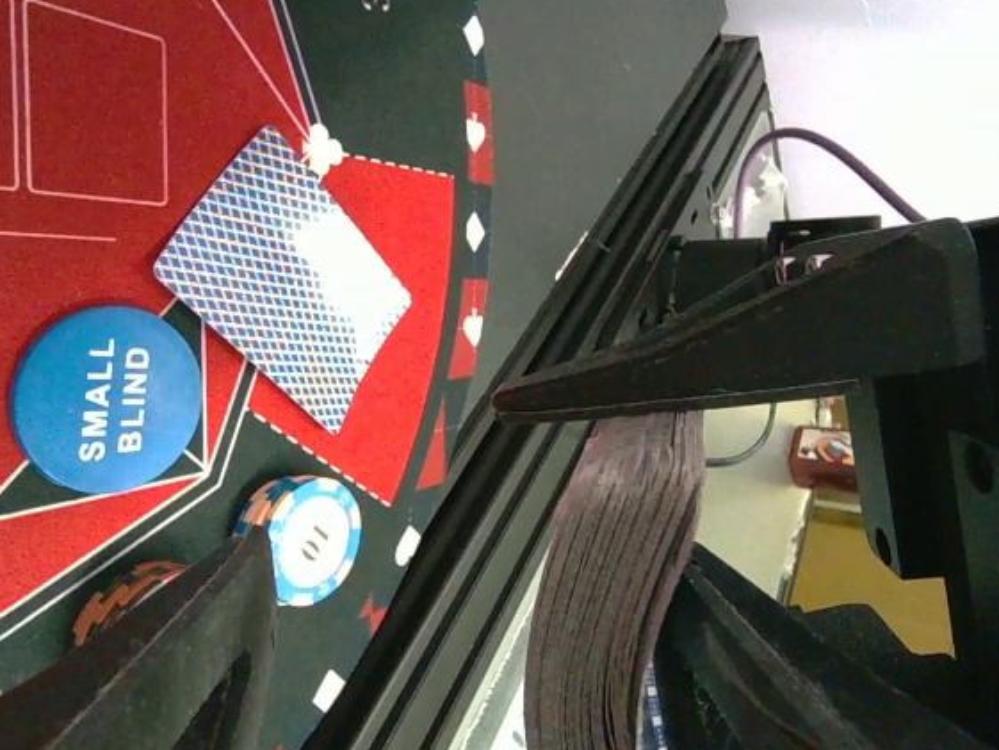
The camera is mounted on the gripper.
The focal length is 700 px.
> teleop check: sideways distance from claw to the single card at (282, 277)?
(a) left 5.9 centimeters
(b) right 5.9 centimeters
(a) left 5.9 centimeters
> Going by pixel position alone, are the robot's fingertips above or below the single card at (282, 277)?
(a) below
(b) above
(a) below
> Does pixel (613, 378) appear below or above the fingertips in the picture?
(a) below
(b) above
(b) above
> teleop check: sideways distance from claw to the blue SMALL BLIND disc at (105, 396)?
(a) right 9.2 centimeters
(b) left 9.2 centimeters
(b) left 9.2 centimeters
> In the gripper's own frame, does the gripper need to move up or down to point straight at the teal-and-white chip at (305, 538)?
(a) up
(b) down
(b) down
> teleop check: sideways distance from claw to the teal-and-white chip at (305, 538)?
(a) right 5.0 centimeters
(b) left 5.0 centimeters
(b) left 5.0 centimeters
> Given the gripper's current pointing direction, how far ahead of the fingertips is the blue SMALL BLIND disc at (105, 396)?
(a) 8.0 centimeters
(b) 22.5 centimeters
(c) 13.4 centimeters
(a) 8.0 centimeters
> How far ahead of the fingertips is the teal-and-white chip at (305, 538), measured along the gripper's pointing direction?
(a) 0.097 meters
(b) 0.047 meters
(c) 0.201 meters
(a) 0.097 meters
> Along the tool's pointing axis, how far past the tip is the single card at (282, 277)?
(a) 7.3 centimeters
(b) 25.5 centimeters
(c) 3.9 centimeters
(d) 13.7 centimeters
(d) 13.7 centimeters
